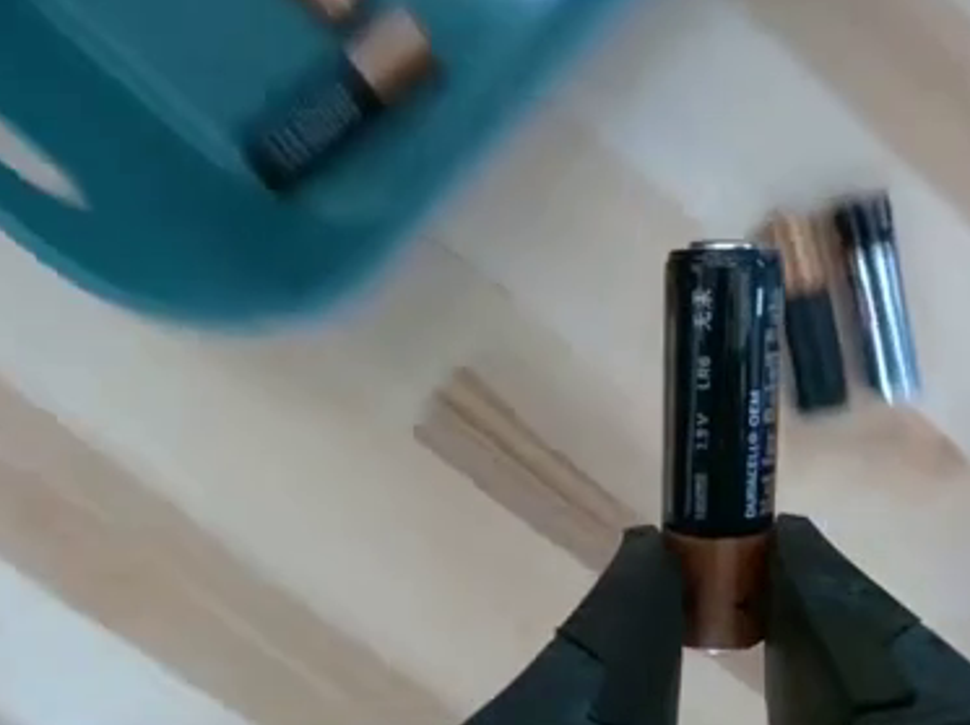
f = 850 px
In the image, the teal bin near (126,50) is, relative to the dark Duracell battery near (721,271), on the left.
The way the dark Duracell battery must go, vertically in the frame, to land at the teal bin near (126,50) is up.
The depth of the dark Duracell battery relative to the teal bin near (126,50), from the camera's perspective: closer.
